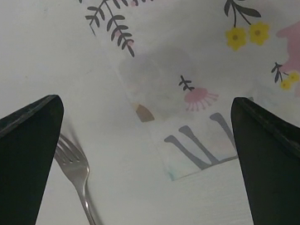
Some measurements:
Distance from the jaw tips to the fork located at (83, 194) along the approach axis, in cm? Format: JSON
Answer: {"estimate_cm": 0.9}
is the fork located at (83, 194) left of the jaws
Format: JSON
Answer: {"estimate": true}
